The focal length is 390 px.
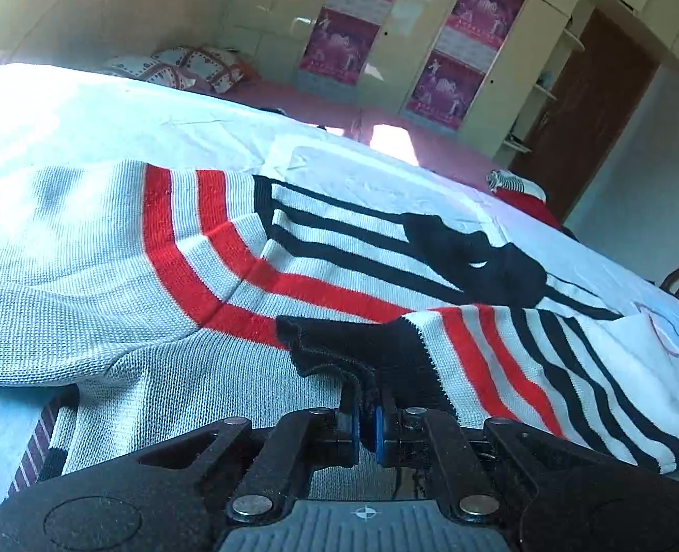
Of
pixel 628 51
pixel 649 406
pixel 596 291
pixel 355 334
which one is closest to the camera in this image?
pixel 355 334

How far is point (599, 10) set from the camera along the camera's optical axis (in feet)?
6.626

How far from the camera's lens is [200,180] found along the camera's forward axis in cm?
22.3

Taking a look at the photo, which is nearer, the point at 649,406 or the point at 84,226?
the point at 84,226

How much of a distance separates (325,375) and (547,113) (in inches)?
132.30

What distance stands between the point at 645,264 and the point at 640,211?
1.556 ft

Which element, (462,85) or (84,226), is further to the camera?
(462,85)

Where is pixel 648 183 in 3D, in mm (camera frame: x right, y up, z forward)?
(2497, 809, 2366)

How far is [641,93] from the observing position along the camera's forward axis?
7.804 feet

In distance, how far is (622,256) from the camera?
2.548m

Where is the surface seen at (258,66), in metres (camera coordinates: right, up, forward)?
(-0.550, 1.383, 2.260)

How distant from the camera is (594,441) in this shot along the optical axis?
157 millimetres

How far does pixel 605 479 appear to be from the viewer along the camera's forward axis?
5.4 centimetres

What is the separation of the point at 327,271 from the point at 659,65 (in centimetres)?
392.8

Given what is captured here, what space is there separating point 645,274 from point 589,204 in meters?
1.042

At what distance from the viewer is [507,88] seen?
2234 mm

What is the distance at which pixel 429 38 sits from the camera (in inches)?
82.46

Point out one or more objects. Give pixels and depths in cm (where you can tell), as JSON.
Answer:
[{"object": "black cuff", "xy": [360, 351]}, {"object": "brown door", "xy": [588, 114], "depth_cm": 261.5}, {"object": "bed cover", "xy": [81, 114], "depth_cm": 26.5}, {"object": "striped knit sweater", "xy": [169, 273]}, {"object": "sleeve", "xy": [521, 366]}]
